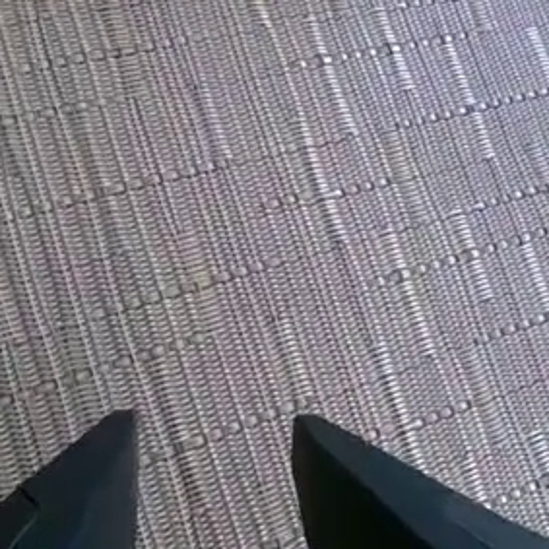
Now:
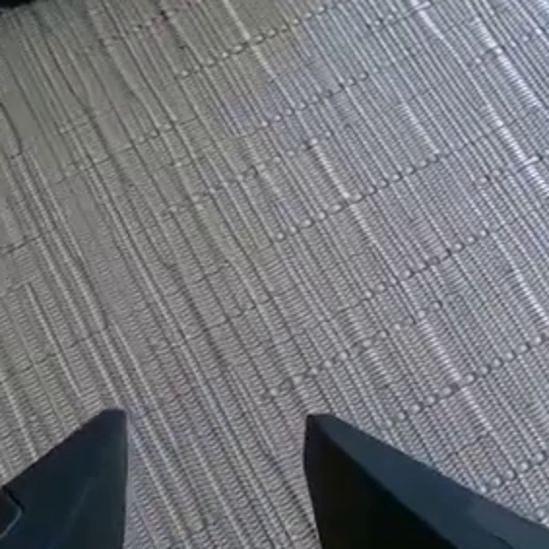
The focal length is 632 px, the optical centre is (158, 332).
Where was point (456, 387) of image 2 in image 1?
[548, 316]
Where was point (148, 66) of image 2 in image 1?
out of view
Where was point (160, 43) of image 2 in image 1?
out of view
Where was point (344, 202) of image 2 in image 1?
[468, 108]
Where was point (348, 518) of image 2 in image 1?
on the gripper
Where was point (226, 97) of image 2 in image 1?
out of view
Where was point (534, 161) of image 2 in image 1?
out of view
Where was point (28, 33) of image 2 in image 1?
out of view
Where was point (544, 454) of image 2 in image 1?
out of view
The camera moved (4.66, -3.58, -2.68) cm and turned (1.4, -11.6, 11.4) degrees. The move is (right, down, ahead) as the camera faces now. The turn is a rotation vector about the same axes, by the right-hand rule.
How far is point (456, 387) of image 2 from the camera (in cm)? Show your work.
Match in image 1: (548, 316)
Lens distortion: small
Corrected for the turn = (548, 316) rotated by (-1.4, 11.6, -11.4) degrees = (739, 226)
Disparity in x = 739 - 456 = 283 px
Pixels from centre = 739 - 158 = 581 px
Depth = (focal length · move right - pixels from centre · move ahead) / disparity = (632 · 4.66 - 581 · (-2.68)) / 283 = (2945.12 - (-1557.08)) / 283 = 4502.2 / 283 = 15.9 cm
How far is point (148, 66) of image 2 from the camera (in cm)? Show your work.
Match in image 1: out of view, so can't triangulate
Estimated depth ≈ 17.9 cm
